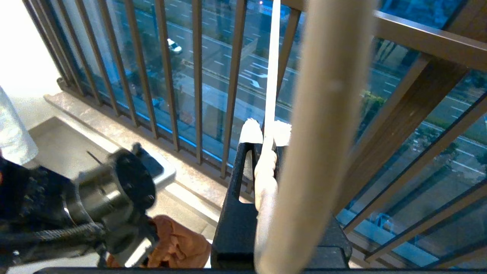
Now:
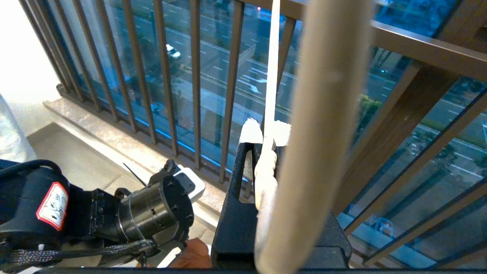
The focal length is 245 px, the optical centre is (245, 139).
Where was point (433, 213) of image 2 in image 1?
[436, 210]
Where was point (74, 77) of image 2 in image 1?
[75, 71]
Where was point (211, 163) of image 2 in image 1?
[213, 158]
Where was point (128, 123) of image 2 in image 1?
[129, 117]
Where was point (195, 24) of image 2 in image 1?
[197, 18]
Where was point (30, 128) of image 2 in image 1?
[31, 122]
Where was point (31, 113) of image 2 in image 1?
[32, 107]
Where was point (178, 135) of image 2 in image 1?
[179, 130]
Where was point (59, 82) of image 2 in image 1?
[59, 76]
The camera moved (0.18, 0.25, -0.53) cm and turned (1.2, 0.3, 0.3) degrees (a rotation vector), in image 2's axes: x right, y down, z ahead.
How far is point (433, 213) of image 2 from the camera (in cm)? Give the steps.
Same point in image 1: (436, 210)
Lens distortion: small
With the camera's turn undone = (436, 210) rotated by (-1.2, -0.3, -0.3) degrees = (436, 214)
Shift in x = 436 − 433 = 3 px, too small to triangulate
Depth by eye ≈ 64.6 cm
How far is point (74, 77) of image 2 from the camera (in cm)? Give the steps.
Same point in image 1: (75, 71)
Lens distortion: small
With the camera's turn undone = (75, 71) rotated by (-1.2, -0.3, -0.3) degrees = (74, 77)
Shift in x = 74 − 74 = 0 px, too small to triangulate
Depth by eye ≈ 125.2 cm
